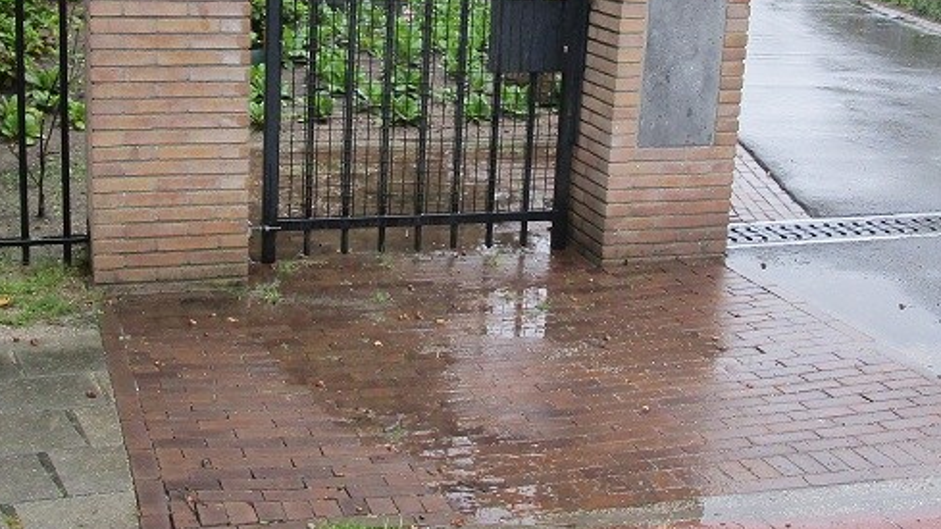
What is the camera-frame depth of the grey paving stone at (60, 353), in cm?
493.0
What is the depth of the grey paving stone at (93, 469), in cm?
406.2
